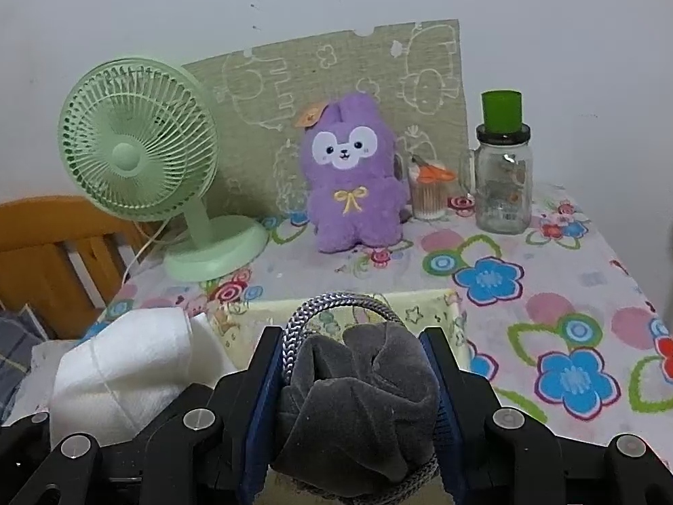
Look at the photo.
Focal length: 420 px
Input: Work out how far the purple plush toy at (357, 199) is from the green lid at (500, 104).
Output: About 0.220 metres.
Input: Tell me the distance from the viewpoint to the purple plush toy at (357, 199).
Output: About 0.545 metres.
Input: How wide is the purple plush toy at (357, 199), so I know how far to open the claw?
Output: About 0.121 metres.
Input: How far away does the green lid at (500, 104) sit from the point where this was shot?
Output: About 0.470 metres.
